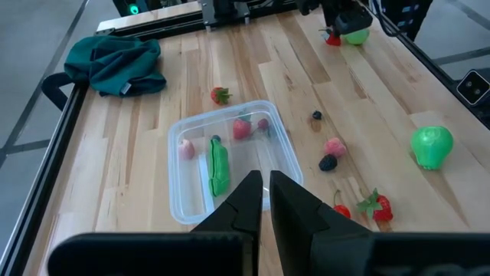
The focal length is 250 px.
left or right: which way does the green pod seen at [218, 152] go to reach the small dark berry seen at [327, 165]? Right.
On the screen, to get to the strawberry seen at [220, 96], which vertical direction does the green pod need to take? Up.
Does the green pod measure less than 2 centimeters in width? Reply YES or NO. NO.
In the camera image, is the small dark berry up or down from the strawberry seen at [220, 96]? Down.
